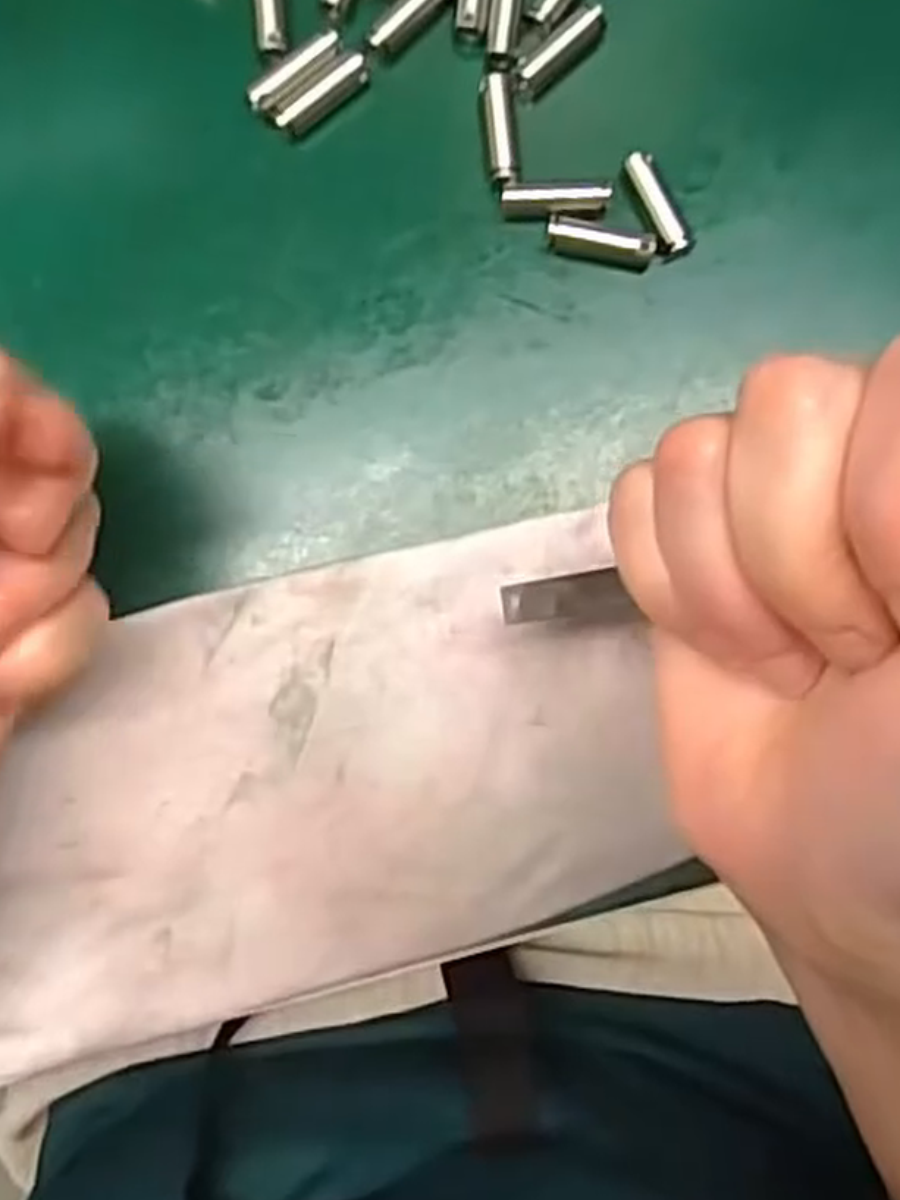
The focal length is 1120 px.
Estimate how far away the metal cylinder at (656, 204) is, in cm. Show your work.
Edges: (632, 152), (680, 255)
True span ≈ 2.6 cm
Span in the image = √((680 - 632)² + (255 - 152)²) = 114 px
Depth = focal length × true span / span in the image = 1120 × 2.6 / 114 = 25.5 cm
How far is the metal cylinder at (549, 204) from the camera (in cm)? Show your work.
Edges: (499, 202), (610, 202)
True span ≈ 2.5 cm
Span in the image = 610 - 499 = 111 px
Depth = focal length × true span / span in the image = 1120 × 2.5 / 111 = 25.2 cm
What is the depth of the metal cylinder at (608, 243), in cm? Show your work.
Edges: (546, 231), (656, 256)
True span ≈ 2.6 cm
Span in the image = √((656 - 546)² + (256 - 231)²) = 113 px
Depth = focal length × true span / span in the image = 1120 × 2.6 / 113 = 25.8 cm
